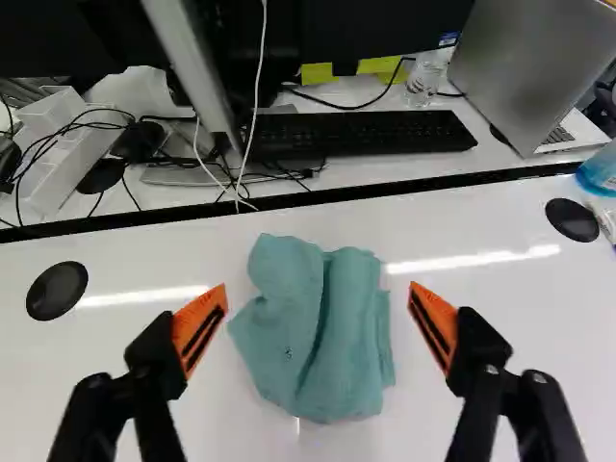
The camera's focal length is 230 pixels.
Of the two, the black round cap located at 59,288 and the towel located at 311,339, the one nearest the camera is the towel.
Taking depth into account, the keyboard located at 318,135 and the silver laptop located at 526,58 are 38.6 centimeters apart.
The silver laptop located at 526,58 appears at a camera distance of 38.4 centimeters.
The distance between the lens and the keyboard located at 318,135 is 43.5 centimeters.
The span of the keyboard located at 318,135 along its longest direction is 41.6 centimeters.
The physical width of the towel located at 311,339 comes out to 19.9 centimeters.
